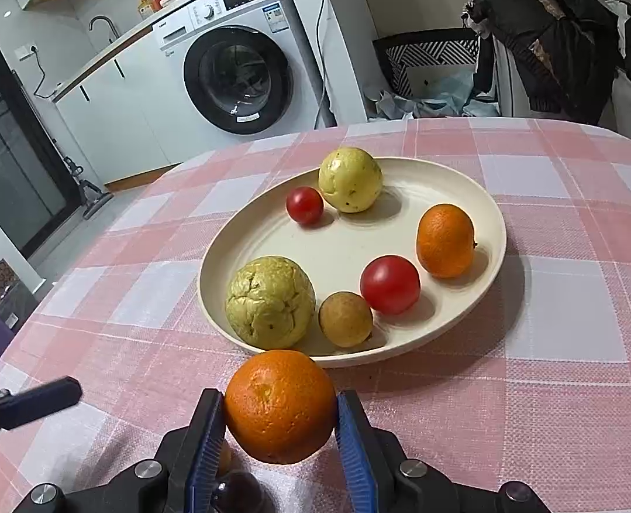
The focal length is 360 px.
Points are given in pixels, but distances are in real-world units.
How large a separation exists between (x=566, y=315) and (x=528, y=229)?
7.6 cm

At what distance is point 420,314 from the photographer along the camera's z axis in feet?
0.59

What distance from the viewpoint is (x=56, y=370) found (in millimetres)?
237

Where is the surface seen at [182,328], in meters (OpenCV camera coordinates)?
(-0.091, 0.048, 0.231)

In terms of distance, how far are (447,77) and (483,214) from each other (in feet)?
5.25

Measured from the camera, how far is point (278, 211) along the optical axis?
0.29m

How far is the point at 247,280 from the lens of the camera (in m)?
0.17

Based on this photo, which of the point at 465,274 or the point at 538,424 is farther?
the point at 465,274

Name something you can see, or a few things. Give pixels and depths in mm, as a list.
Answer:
- plate (490, 214): 198 mm
- orange (280, 407): 101 mm

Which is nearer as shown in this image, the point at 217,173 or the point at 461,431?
the point at 461,431

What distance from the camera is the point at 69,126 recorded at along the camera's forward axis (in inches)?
73.17

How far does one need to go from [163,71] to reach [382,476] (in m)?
1.80

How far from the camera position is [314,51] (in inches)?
45.33

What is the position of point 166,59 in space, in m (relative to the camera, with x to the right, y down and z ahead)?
(-0.648, -0.944, 1.379)

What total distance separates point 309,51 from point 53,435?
131.6 cm

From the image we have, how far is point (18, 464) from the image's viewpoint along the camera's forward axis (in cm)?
16.4

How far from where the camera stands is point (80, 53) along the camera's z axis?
5.920 feet

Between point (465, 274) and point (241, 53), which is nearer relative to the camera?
point (465, 274)
